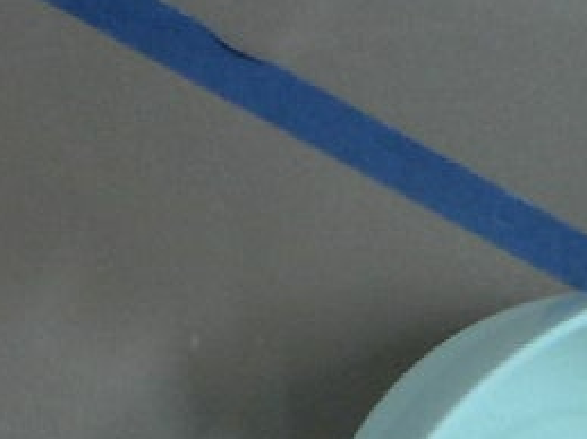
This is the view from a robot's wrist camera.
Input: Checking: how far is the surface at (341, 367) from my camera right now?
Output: Depth: 0.201 m.
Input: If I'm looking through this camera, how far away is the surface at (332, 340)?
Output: About 0.199 m from the camera.
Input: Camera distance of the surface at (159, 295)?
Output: Around 0.191 m.
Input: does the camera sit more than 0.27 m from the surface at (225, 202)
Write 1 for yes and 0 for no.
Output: 0
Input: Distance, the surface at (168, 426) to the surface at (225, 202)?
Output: Estimated: 0.043 m.
